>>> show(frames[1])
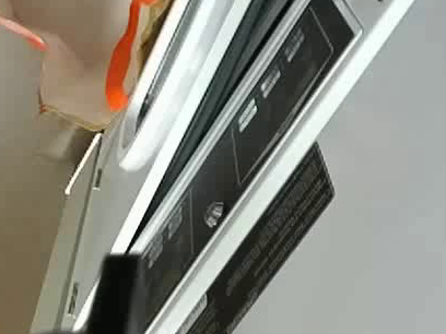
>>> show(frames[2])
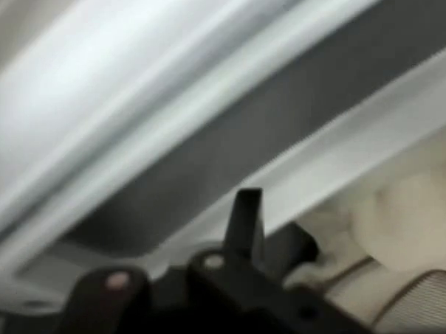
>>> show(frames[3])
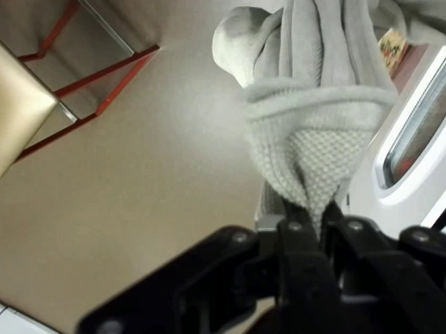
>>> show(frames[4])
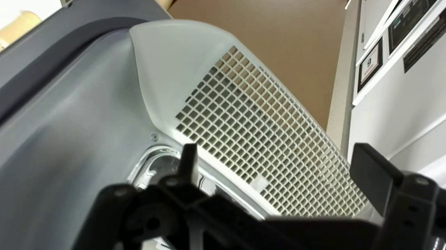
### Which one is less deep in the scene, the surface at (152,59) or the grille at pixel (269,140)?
The surface at (152,59)

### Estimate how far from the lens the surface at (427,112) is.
46.6 centimeters

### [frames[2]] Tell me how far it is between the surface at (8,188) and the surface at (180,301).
10.1 centimeters

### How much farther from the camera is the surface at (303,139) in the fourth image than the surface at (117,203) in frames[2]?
13.7 centimeters

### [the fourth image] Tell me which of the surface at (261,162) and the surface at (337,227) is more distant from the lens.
The surface at (261,162)

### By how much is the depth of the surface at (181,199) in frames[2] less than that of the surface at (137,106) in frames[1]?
84.2 centimeters

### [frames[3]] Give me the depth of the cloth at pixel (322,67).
15.2 centimeters

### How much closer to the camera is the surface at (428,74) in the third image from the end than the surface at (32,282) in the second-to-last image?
210.9 centimeters

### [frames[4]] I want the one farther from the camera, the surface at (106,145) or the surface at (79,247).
The surface at (106,145)

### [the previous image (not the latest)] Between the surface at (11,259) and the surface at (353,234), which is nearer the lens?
The surface at (353,234)

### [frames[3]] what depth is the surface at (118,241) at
195.7 centimeters

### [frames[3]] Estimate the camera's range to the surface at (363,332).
8.5 centimeters

